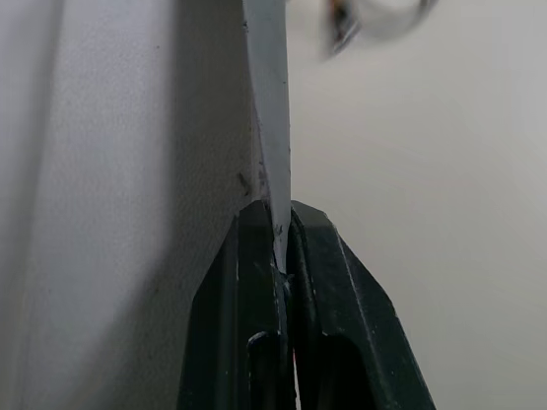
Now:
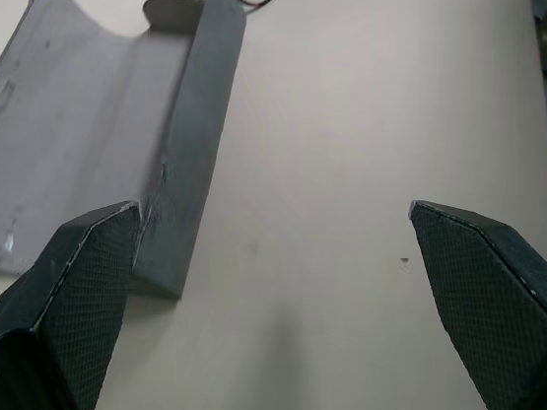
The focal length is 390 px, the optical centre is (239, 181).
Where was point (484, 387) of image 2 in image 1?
on the gripper
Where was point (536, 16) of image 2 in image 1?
out of view
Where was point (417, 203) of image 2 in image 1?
on the gripper
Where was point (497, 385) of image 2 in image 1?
on the gripper
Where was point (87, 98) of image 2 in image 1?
[138, 90]
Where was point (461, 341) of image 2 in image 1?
on the gripper
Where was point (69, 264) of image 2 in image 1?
on the gripper
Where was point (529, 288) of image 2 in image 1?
on the gripper
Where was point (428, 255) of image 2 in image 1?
on the gripper
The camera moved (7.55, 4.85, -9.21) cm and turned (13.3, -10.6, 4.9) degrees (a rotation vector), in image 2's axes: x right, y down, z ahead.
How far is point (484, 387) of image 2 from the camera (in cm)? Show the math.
In image 1: it moves with the camera, so can't triangulate
Depth by eye ~ 7.1 cm
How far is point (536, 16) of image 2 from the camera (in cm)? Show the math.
In image 1: out of view, so can't triangulate
Depth by eye ~ 19.9 cm
